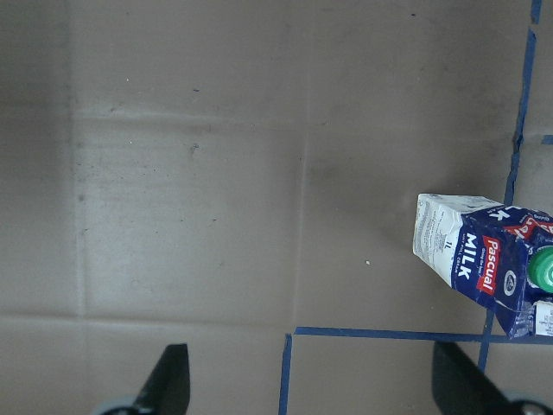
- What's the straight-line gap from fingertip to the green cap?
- Right now, the green cap is 19.8 centimetres from the gripper tips.
